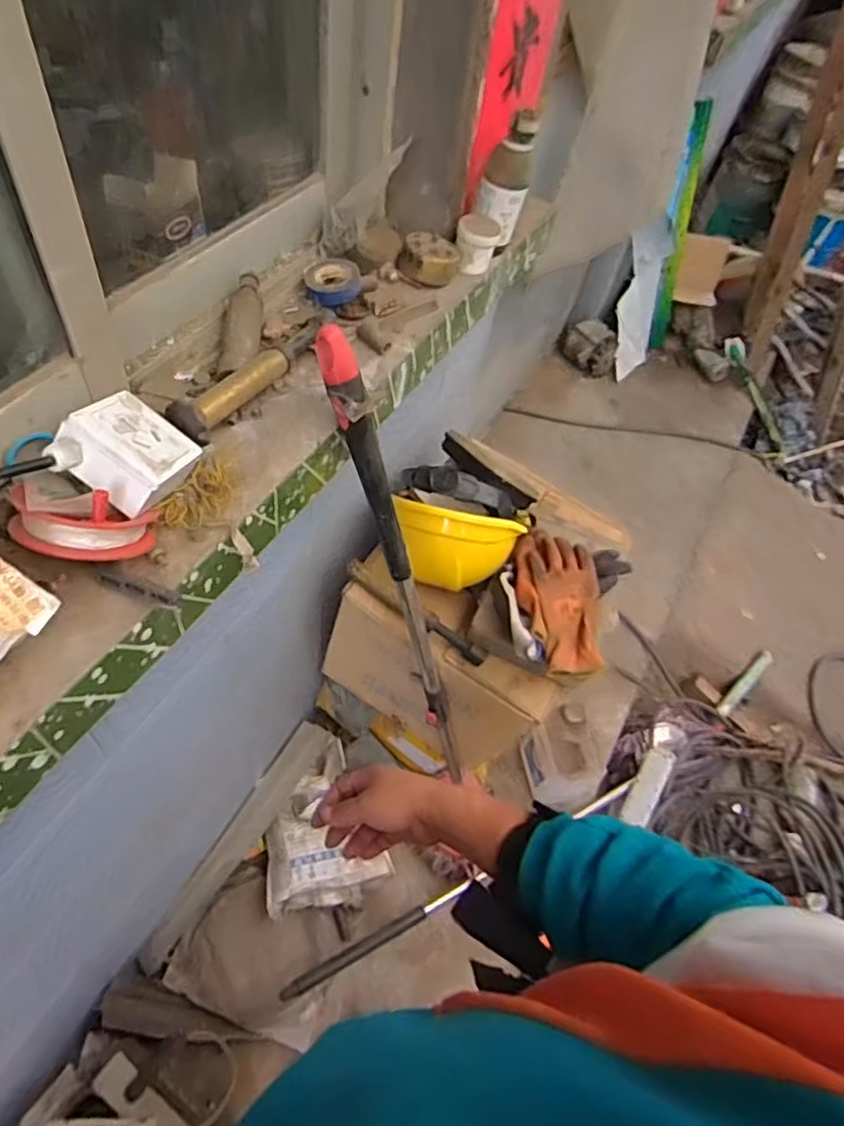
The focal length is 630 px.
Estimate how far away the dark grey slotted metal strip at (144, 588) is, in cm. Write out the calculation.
Edges: (97, 576), (181, 601)
Real size ≈ 7.4 cm
Apparent size = √((181 − 97)² + (601 − 576)²) = 88 px
Distance = focal length × real size ÷ apparent size = 630 × 7.4 ÷ 88 = 53.0 cm
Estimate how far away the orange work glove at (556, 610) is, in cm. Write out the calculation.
Edges: (543, 531), (562, 674)
Real size ≈ 21.9 cm
Apparent size = √((562 − 543)² + (674 − 531)²) = 144 px
Distance = focal length × real size ÷ apparent size = 630 × 21.9 ÷ 144 = 95.8 cm
